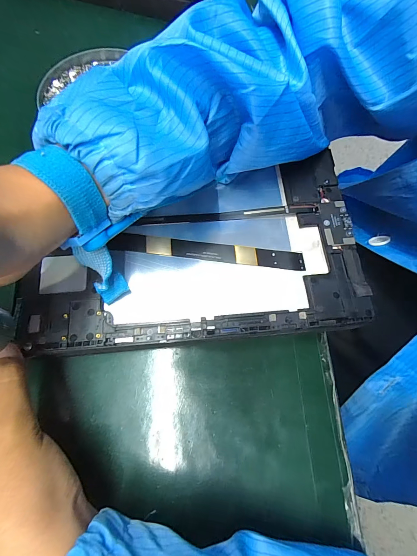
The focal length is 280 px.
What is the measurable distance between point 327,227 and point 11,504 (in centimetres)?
23.4

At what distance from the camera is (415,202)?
0.738ft

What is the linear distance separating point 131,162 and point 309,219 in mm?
139

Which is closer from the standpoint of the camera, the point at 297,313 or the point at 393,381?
the point at 297,313

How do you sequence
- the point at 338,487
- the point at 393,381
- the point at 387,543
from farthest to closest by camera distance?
the point at 387,543
the point at 393,381
the point at 338,487

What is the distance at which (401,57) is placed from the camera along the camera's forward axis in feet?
0.549

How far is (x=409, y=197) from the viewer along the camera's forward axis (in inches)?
9.06

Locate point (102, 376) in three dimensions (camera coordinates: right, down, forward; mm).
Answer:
(-75, 69, 198)

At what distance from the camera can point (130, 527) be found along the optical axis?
0.138 metres

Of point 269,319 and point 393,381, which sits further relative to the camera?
point 393,381

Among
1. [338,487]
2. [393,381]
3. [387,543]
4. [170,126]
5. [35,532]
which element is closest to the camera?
[35,532]

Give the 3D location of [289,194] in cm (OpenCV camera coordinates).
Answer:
(6.3, -6.5, 21.8)

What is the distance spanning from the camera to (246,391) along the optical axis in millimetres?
198

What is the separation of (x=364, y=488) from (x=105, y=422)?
365 millimetres

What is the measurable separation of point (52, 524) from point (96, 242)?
0.128 meters

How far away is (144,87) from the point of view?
0.506 feet

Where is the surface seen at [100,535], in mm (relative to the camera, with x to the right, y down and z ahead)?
(-47, 111, 121)

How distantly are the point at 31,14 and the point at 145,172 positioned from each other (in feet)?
1.178

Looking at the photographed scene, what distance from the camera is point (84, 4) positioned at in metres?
0.330

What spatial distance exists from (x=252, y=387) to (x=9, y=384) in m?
0.146

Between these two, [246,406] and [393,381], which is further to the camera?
[393,381]

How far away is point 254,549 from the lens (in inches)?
5.60

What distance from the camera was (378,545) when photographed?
30.46 inches
